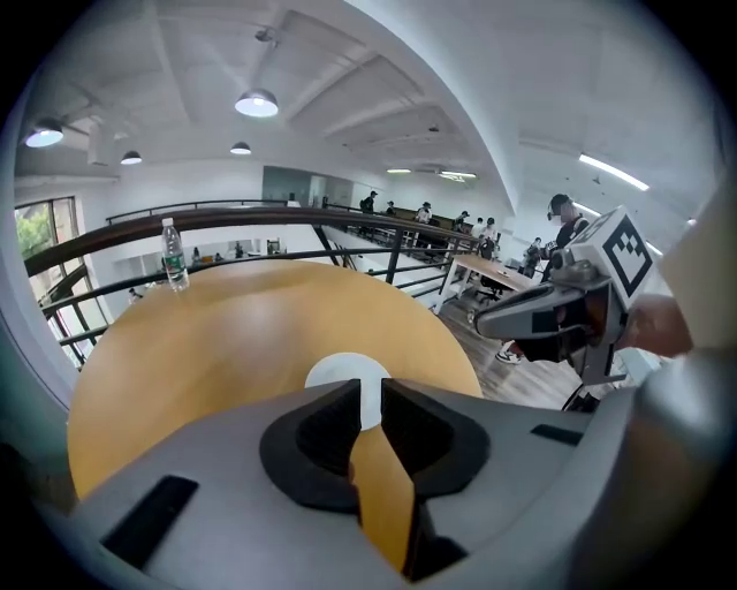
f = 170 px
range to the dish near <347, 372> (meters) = 0.3
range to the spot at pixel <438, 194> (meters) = 5.5
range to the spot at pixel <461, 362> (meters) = 0.4
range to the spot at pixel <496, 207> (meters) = 4.7
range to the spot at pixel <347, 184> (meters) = 6.3
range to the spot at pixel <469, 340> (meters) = 1.7
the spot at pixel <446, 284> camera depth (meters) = 1.9
